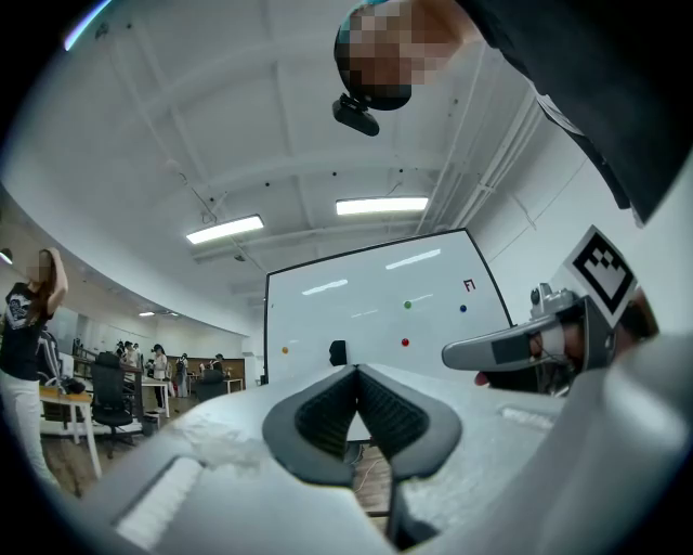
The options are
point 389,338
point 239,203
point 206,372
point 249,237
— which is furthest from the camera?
point 249,237

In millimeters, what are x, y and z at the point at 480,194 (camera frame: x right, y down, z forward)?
(1964, -1251, 1880)

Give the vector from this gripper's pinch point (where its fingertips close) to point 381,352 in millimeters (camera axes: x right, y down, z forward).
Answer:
(131, 252, 522)

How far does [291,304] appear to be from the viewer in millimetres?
815

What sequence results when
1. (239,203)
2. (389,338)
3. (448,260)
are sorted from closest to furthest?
(389,338)
(448,260)
(239,203)

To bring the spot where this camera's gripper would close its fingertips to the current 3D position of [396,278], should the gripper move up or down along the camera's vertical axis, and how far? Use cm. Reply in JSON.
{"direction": "up", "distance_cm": 5.6}

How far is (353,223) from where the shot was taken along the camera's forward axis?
319.8 cm

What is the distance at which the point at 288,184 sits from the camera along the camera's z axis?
2.313m

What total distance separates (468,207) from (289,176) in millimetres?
2799

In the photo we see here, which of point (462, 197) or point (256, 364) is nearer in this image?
point (462, 197)

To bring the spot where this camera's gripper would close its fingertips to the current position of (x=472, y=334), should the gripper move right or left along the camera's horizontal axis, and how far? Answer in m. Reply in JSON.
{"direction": "right", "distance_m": 0.523}

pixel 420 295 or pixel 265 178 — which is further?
pixel 265 178

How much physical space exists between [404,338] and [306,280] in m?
0.557

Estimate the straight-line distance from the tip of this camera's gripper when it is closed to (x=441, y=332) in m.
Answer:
0.659

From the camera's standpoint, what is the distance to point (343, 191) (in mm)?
2559

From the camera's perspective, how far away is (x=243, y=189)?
217.5cm

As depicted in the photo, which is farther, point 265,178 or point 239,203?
point 239,203

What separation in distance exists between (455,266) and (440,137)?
2.434m

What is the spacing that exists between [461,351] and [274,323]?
0.836 m

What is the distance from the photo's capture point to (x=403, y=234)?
11.618ft

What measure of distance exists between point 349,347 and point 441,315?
421 millimetres

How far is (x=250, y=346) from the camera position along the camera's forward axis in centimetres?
415.4

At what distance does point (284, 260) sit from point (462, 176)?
157.33 inches

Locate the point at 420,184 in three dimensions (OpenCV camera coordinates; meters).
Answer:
(1.319, -1.705, 2.589)

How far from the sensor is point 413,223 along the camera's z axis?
324.4 cm

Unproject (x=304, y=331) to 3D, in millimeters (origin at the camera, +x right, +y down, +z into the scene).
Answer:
(-204, 249, 740)

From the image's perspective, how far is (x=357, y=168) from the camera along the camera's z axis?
2.235 metres
